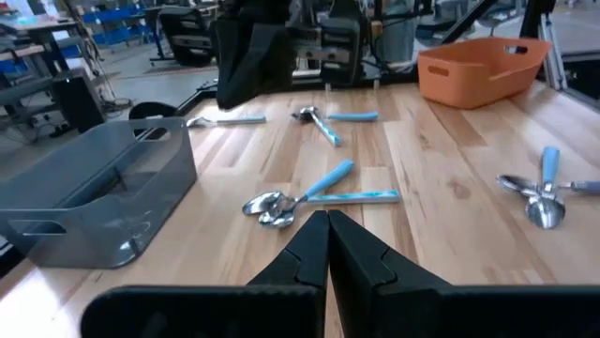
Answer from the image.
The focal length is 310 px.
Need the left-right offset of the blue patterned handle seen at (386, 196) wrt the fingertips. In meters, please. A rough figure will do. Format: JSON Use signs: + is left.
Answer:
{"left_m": -0.08}
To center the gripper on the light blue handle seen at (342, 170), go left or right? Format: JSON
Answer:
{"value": "right"}
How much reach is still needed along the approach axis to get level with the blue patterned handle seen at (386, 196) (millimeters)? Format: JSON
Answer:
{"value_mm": 203}
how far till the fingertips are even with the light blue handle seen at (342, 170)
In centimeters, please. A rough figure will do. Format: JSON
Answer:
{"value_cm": 26}
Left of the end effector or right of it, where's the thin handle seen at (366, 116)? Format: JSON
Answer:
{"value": "right"}
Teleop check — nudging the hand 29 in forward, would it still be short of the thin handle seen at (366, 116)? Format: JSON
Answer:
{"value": false}
